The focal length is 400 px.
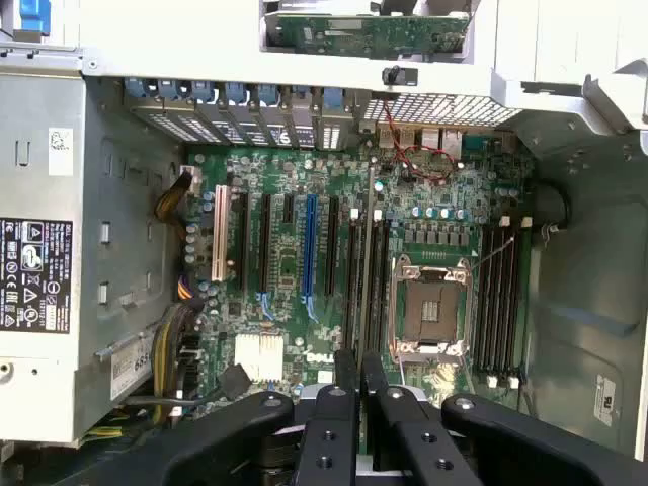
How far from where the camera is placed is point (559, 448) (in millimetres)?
81

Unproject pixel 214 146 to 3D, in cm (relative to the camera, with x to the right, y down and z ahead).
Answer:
(-9.9, -9.2, 36.2)

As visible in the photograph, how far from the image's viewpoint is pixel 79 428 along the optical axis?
0.23 metres

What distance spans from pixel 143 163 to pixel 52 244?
0.312ft

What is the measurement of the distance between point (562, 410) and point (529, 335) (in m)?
0.07

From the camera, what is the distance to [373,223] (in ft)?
1.19

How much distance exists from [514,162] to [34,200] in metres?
0.37

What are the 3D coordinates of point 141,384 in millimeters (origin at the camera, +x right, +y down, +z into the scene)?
(-144, 108, 313)

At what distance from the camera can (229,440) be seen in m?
0.09

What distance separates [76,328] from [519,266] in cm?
35.7

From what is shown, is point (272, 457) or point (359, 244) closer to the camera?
point (272, 457)

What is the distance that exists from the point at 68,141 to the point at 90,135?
1.2 centimetres

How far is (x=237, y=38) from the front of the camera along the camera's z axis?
0.36 metres

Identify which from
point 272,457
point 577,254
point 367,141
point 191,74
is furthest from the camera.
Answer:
point 367,141

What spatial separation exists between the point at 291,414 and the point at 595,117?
24.6cm

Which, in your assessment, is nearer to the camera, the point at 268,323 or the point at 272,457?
the point at 272,457

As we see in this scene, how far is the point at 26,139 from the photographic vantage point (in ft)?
0.71

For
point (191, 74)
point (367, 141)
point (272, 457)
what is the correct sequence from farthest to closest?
point (367, 141) > point (191, 74) > point (272, 457)

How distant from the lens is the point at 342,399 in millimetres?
107

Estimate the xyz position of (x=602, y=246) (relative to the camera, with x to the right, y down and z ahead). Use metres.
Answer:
(0.199, -0.001, 0.280)

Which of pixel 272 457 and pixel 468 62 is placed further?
pixel 468 62

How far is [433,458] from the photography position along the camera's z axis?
0.250 ft

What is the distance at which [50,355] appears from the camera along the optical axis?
222 mm
